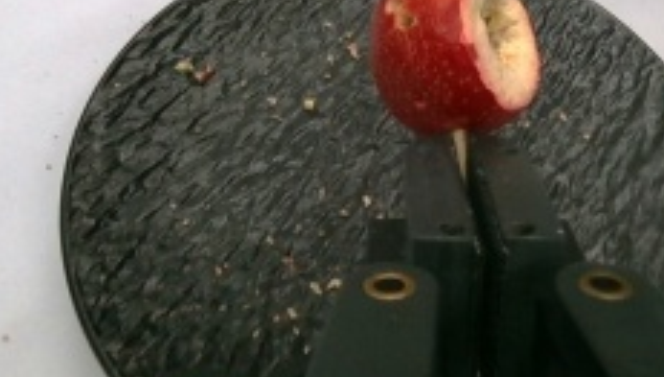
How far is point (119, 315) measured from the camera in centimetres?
17.1

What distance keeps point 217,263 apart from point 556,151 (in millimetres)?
120

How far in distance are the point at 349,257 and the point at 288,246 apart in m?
0.019

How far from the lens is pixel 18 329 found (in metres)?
0.191

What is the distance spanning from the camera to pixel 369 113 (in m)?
0.220

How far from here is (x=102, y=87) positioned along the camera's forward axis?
8.11 inches

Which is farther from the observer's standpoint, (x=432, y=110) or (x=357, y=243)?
(x=357, y=243)

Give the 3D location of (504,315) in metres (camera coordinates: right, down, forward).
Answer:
(0.021, 0.016, 0.076)

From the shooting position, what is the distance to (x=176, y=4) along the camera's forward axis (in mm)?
226

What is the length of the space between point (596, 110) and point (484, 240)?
0.521 feet

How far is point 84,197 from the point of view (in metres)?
0.187

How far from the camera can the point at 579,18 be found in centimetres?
23.3

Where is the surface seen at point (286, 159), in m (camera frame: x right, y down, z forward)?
(-0.014, -0.010, 0.209)

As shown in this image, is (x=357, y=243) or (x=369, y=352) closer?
(x=369, y=352)

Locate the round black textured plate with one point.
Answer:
(222, 182)

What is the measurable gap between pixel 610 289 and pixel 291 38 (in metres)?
0.181

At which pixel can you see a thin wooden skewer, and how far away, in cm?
(461, 151), 9.4 cm

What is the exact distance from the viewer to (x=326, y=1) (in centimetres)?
23.9

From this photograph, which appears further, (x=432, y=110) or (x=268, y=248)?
(x=268, y=248)
